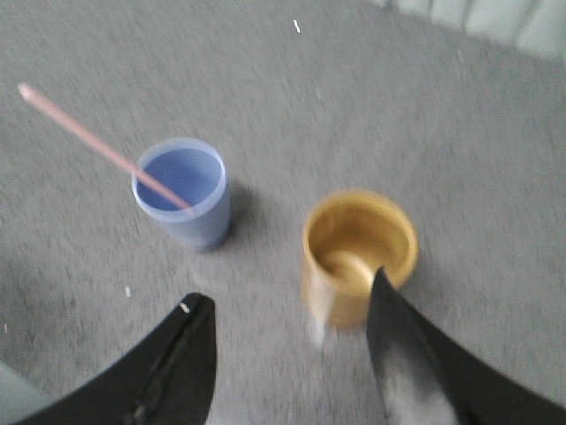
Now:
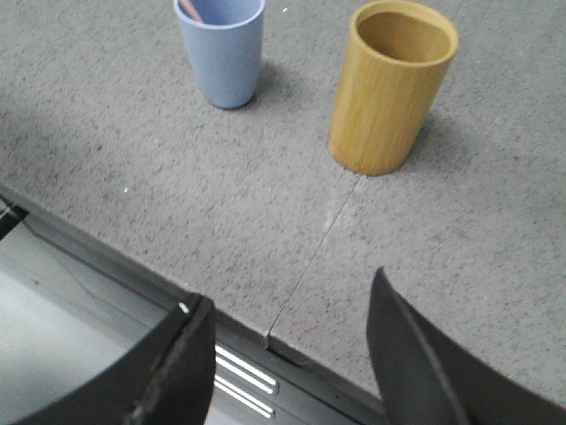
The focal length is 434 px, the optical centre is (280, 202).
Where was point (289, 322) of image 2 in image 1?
out of view
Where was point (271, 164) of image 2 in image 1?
[240, 317]
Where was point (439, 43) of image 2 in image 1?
[400, 243]
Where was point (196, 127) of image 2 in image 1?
[168, 271]
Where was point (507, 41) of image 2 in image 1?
[499, 145]
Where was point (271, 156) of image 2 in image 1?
[242, 307]
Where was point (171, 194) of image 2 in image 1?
hidden
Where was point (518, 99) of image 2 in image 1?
[504, 226]
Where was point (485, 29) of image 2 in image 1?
[476, 129]
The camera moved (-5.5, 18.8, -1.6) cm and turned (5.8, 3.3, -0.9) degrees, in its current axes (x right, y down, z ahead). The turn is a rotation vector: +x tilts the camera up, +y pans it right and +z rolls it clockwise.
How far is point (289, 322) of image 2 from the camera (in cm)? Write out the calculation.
In image 1: out of view, so can't triangulate
Depth by eye ≈ 33.3 cm
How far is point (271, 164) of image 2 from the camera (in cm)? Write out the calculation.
In image 1: (240, 317)
Lens distortion: small
Corrected for the turn = (240, 317) rotated by (-5.8, -3.3, 0.9) degrees = (211, 366)
Disparity in y = 366 − 164 = 202 px
Pixels from centre = 366 − 202 = 164 px
Depth = (focal length × move down − pixels from centre × move ahead) / disparity = (434 × 18.8 − 164 × (-1.6)) / 202 = (8159.2 − (-262.4)) / 202 = 8421.6 / 202 = 41.7 cm
